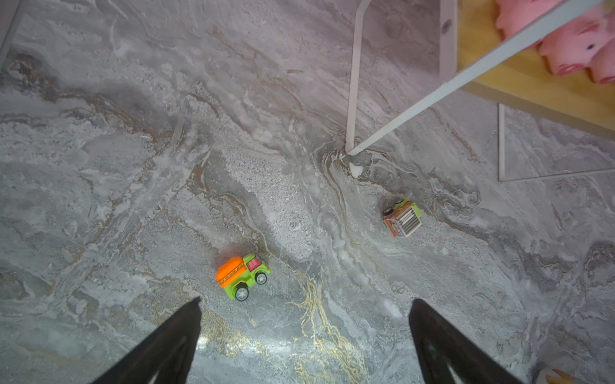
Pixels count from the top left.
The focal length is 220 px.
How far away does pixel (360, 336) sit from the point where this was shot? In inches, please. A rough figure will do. about 11 in
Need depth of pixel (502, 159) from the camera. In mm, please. about 367 mm
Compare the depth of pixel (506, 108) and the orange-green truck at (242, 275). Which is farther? pixel (506, 108)
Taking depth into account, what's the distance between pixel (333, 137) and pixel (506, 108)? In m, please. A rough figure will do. about 0.34 m
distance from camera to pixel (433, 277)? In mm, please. about 309 mm
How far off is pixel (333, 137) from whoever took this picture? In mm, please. about 290 mm
